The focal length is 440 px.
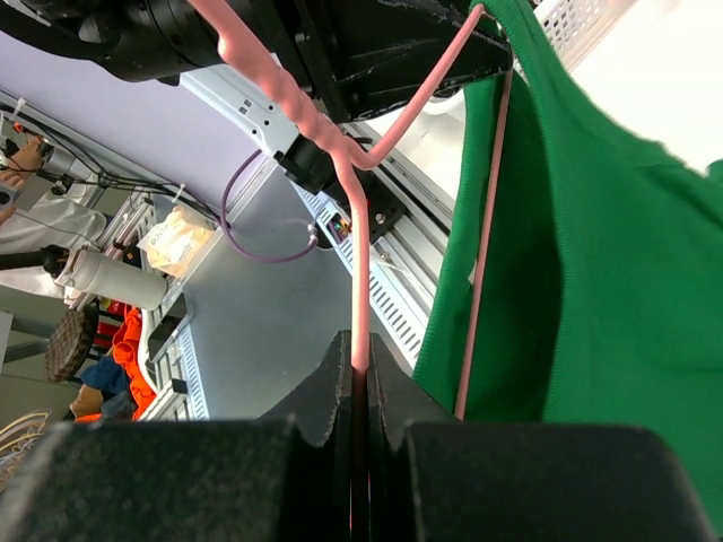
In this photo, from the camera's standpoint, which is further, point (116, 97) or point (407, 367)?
point (116, 97)

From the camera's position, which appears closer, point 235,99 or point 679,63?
point 679,63

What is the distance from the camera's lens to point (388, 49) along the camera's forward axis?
19.4cm

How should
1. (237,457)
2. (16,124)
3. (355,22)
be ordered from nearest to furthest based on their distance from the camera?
(237,457), (355,22), (16,124)

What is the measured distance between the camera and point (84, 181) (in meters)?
0.766

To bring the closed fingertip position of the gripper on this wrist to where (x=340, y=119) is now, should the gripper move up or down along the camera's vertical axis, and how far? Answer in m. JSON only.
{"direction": "up", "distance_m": 0.097}

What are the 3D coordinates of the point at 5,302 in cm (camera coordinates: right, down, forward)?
(-195.2, 14.2, 236.3)

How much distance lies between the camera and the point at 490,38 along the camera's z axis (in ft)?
0.629

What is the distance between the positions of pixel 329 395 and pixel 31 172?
872 millimetres

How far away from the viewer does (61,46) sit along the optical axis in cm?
19.6

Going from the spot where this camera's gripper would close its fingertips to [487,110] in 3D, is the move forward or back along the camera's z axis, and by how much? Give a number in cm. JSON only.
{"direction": "forward", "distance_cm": 5.6}

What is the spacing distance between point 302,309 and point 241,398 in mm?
168

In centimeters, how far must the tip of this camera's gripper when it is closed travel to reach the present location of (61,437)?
11.8

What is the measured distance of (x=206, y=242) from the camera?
36.55 inches

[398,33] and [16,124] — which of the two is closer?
[398,33]

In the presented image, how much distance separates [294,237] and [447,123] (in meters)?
0.304

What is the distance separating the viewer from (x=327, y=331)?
60.8cm

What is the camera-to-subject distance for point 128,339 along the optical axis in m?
1.113

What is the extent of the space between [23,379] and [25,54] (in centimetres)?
231.4

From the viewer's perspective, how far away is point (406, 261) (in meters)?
0.559

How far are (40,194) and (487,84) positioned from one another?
0.869 m

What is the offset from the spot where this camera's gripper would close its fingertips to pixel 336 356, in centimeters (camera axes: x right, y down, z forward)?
(-0.6, 0.1, -3.6)

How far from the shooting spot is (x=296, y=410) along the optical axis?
0.257 ft

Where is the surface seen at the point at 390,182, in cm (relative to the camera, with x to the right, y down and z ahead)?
(3.5, -13.3, 63.2)

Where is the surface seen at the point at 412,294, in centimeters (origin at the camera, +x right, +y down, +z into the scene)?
(5.6, 2.2, 53.4)

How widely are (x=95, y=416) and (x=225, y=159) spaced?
1.076 meters

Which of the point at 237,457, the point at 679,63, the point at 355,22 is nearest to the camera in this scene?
the point at 237,457
